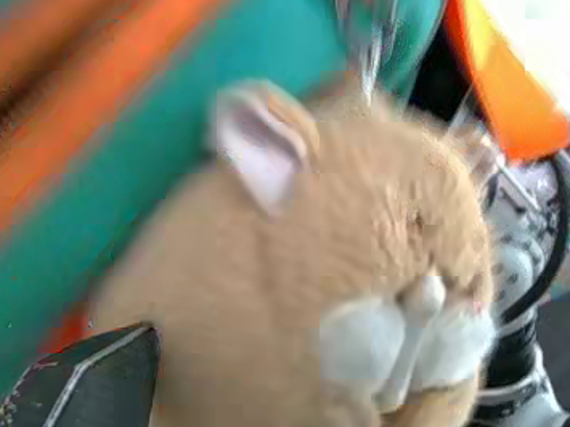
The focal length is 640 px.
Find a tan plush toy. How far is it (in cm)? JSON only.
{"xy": [310, 278], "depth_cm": 9.8}
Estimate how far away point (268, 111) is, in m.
0.099
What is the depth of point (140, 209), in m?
0.103
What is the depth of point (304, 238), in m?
0.099
